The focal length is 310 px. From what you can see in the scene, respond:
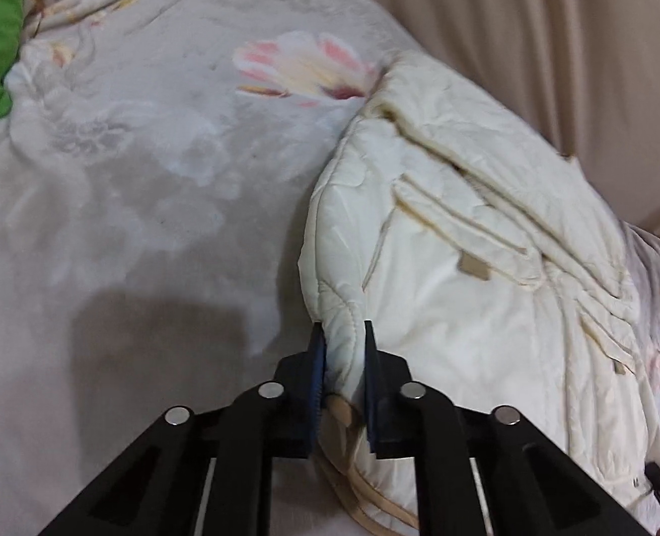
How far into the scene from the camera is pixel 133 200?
160mm

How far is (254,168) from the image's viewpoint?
0.216 meters

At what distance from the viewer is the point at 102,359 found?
114 millimetres

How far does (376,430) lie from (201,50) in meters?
0.388

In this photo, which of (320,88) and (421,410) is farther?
(320,88)

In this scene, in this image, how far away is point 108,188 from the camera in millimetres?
155

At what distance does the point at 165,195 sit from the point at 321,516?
20.2cm

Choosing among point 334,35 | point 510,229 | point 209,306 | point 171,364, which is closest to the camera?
point 171,364

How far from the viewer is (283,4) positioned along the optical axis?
34.8cm

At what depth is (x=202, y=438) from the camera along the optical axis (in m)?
0.066

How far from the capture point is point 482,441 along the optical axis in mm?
63

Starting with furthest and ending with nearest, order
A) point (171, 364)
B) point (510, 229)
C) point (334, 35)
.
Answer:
point (334, 35), point (510, 229), point (171, 364)

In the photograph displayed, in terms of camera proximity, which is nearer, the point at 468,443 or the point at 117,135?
the point at 468,443

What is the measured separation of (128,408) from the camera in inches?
4.33

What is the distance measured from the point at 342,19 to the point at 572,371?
1.840 ft

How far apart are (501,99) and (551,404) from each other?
1.903 ft

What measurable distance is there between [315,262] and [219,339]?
6.2 cm

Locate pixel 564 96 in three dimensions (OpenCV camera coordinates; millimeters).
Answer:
(470, -339, 418)

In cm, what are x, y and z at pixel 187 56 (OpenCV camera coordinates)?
(-16.3, -23.4, 26.1)

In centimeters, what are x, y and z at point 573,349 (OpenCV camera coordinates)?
(23.5, 8.3, 22.7)

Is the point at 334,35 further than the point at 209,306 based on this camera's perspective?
Yes

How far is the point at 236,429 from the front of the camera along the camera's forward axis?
6.4 cm

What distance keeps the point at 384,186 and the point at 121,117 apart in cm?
22.0
